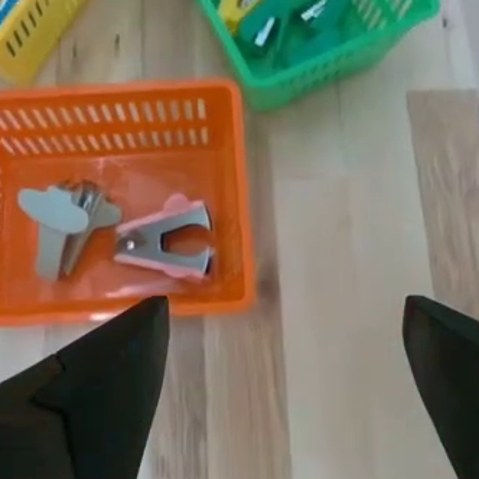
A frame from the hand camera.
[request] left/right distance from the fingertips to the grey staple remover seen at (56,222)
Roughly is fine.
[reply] left 4 in
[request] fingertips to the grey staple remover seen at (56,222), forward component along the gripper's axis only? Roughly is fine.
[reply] approx. 5 in
